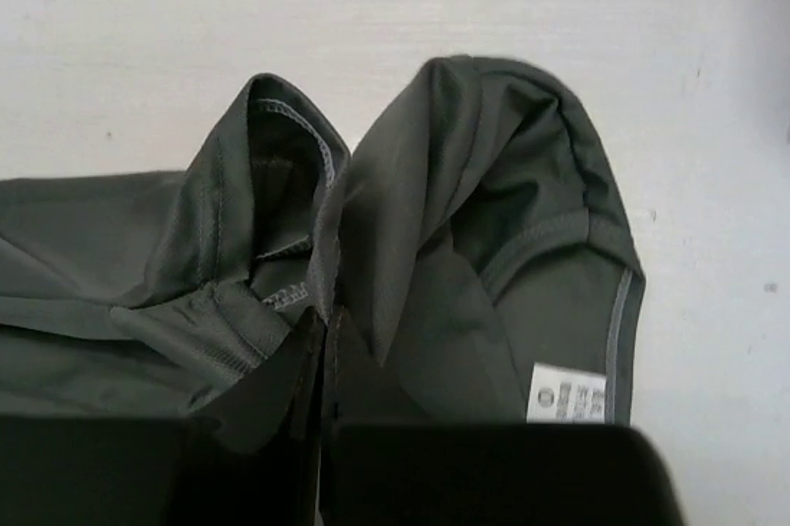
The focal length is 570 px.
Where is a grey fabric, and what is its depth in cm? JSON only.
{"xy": [120, 293], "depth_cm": 27.5}
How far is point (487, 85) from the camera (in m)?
0.239
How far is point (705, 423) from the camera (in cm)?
22.4
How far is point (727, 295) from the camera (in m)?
0.228
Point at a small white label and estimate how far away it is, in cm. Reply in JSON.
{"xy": [569, 395], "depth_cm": 23.6}
